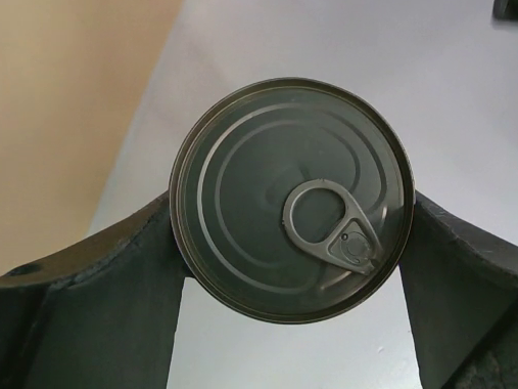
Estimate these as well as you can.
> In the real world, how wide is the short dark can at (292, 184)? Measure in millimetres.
~73 mm
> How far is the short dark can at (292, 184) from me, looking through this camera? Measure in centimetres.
~12.0 cm
